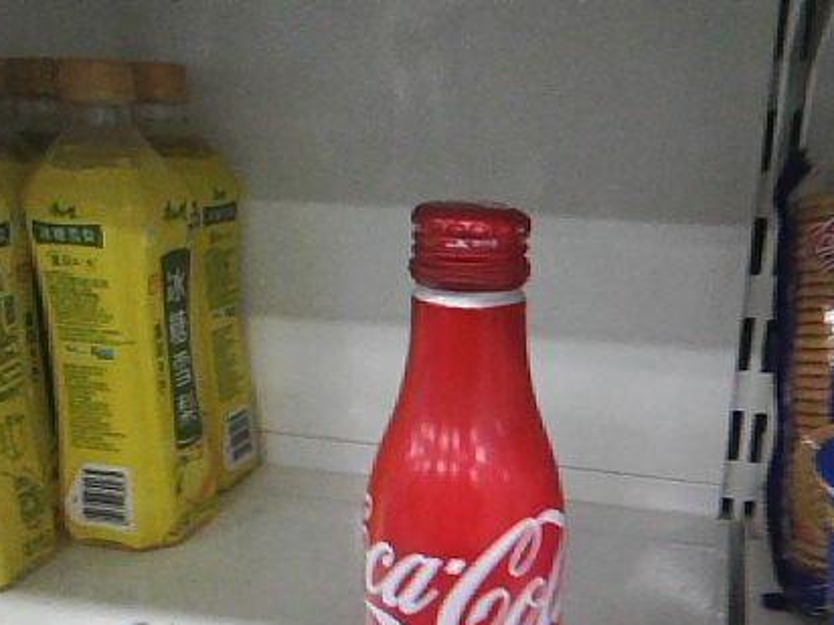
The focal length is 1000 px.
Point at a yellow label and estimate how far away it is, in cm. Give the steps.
Location: (110, 223)
Endpoints: (102, 165), (141, 546)
Apparent span = sqrt((141 - 102)^2 + (546 - 165)^2) = 383 px
True span: about 16.7 cm
Distance = focal length * true span / apparent span = 1000 * 16.7 / 383 = 43.6 cm
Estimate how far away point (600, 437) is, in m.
0.526
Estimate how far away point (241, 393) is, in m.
0.536
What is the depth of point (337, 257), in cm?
52.3
